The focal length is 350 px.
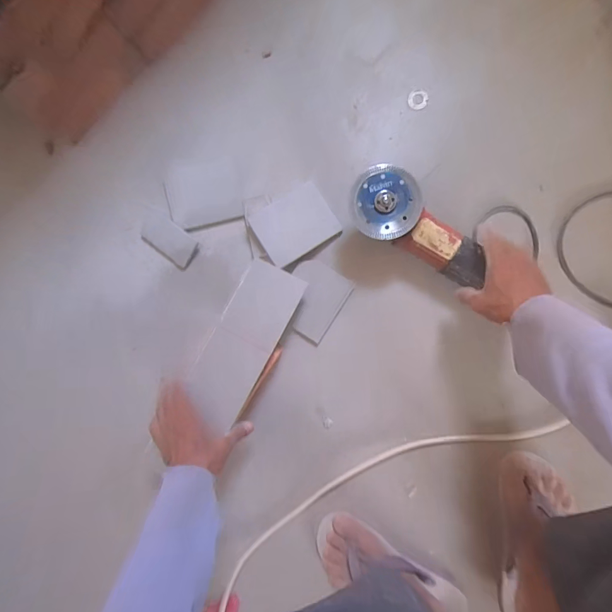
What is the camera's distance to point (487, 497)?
557mm

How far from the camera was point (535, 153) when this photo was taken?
546mm

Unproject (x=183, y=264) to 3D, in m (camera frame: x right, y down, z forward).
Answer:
(-0.203, -0.069, 0.589)

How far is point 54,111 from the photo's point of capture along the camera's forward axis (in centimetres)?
54.5

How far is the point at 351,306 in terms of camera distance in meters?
0.573

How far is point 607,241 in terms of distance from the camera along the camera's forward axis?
1.734ft

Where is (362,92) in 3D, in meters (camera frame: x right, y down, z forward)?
(0.090, -0.341, 0.565)

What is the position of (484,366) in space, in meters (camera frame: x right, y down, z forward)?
(0.280, 0.094, 0.554)

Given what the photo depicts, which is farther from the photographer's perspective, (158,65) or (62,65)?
(158,65)

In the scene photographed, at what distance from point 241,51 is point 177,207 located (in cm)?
27.2

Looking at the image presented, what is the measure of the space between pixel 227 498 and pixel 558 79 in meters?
0.851

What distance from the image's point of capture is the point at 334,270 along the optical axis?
56.5 centimetres

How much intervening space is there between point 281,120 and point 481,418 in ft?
1.891

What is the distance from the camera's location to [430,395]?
575 millimetres

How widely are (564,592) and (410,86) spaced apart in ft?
2.364

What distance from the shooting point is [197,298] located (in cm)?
60.9

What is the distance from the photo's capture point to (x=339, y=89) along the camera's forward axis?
1.862ft

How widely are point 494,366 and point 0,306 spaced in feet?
2.862

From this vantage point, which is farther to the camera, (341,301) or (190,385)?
(341,301)

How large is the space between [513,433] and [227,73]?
0.732 m
